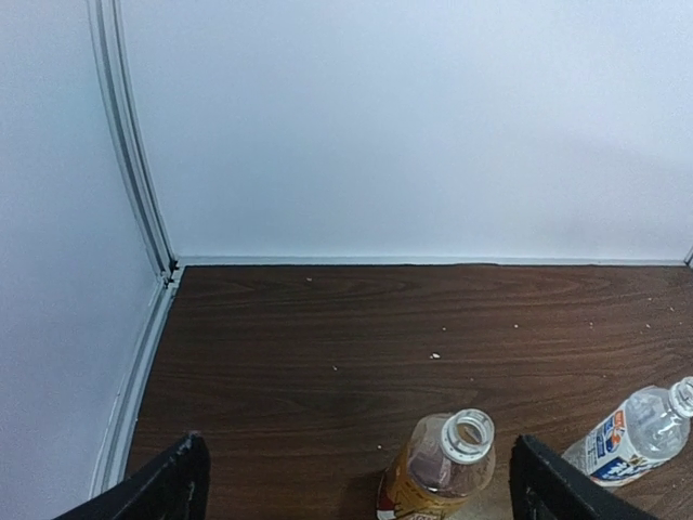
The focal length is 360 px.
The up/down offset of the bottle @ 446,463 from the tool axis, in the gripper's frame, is 9.9 cm down.
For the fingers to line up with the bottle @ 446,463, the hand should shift 5.3 cm right.
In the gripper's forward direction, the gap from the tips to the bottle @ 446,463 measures 6.7 cm.
